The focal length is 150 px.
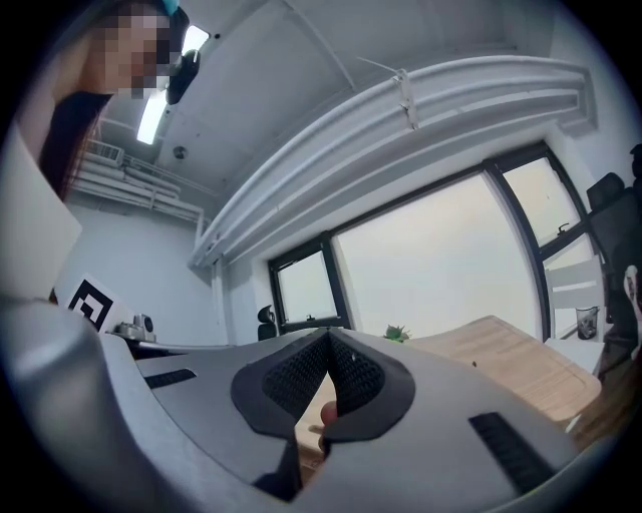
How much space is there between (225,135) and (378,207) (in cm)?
222.7

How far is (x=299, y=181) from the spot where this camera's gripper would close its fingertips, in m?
1.194

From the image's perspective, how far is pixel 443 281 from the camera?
40.18 inches

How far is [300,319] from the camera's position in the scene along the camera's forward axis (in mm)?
1718

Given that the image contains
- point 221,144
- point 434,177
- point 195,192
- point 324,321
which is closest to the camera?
point 434,177

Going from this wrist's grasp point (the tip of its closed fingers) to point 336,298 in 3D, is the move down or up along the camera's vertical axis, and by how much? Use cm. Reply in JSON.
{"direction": "down", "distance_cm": 35.5}

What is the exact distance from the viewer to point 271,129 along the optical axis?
5.455 ft

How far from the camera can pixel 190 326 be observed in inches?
63.85

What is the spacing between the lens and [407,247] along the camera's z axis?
121.7 centimetres

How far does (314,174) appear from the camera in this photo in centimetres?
107.5

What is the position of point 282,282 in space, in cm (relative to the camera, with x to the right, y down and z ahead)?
(-56.6, 35.6, 195.3)

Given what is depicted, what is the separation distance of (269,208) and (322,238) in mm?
614

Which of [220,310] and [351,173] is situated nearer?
[351,173]

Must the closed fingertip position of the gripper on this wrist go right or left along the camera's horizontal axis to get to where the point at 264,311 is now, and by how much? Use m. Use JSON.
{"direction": "left", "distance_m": 0.601}

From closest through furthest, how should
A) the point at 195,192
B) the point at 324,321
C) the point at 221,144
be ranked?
the point at 324,321
the point at 221,144
the point at 195,192

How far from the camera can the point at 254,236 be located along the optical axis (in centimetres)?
179.4

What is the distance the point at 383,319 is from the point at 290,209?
4.489 feet

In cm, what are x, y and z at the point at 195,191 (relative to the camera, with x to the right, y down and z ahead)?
(-225.9, -110.6, 204.2)

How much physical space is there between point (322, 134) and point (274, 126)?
4.903 ft

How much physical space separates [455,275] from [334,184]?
1266 millimetres

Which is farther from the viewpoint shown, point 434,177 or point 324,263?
point 324,263

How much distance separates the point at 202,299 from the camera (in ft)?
6.319

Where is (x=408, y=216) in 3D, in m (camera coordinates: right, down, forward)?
(0.753, -0.346, 1.241)

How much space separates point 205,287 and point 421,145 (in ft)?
10.502

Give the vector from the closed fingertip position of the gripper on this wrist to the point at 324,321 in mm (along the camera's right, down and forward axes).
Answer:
(2, 611, 1345)

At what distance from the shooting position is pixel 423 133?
2.776 ft

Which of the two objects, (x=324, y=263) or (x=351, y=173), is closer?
(x=351, y=173)
